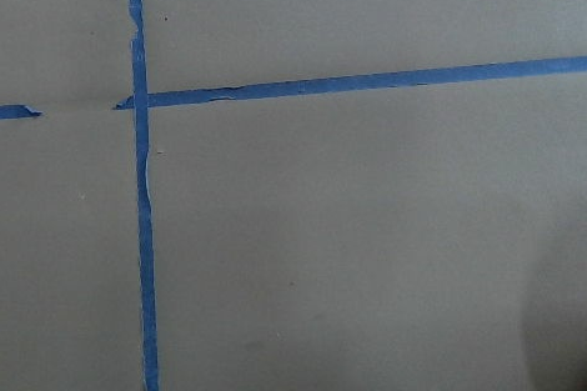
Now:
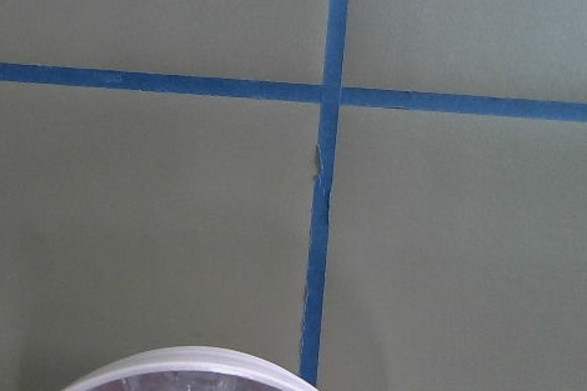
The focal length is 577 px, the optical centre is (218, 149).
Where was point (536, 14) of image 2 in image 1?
out of view
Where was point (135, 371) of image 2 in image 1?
out of view
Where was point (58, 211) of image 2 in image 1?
[533, 183]
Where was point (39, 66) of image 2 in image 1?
[495, 63]
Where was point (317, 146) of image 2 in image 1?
out of view
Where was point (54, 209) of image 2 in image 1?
[530, 182]
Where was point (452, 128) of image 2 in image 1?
out of view
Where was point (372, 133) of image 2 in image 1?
out of view
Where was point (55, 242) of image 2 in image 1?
[536, 211]
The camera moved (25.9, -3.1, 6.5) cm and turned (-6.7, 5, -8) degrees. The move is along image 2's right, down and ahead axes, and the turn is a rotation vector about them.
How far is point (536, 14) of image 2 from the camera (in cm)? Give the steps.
In image 1: out of view, so can't triangulate
Depth by eye ≈ 31.4 cm
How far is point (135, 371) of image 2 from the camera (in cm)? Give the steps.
In image 1: out of view, so can't triangulate
Depth by eye ≈ 22.5 cm
